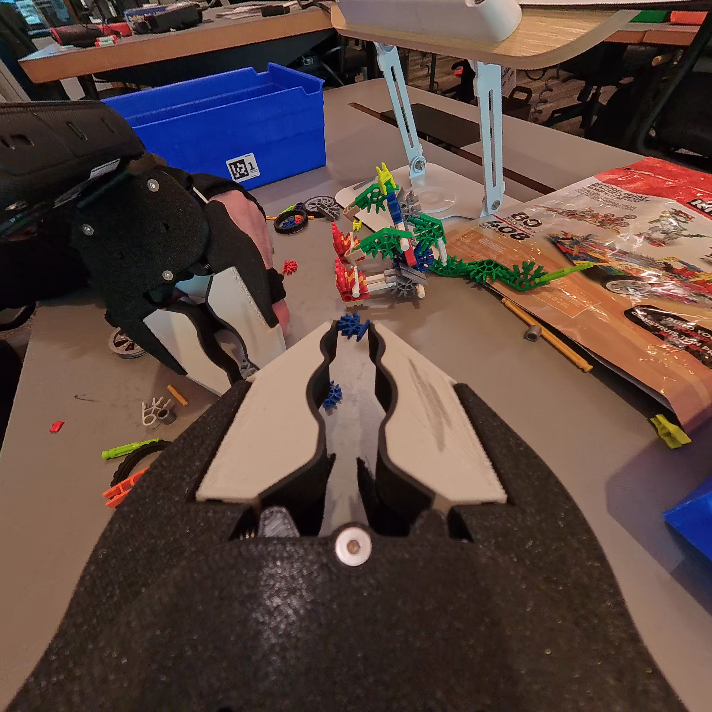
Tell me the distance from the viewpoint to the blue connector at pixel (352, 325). 15.6 cm
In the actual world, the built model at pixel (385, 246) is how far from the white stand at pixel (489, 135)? 15.1 cm
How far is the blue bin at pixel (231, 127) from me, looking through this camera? 38.6 cm
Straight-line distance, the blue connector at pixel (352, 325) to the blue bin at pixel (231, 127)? 39.5 cm
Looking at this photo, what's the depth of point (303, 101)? 40.3 cm
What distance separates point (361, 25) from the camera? 27.8 cm
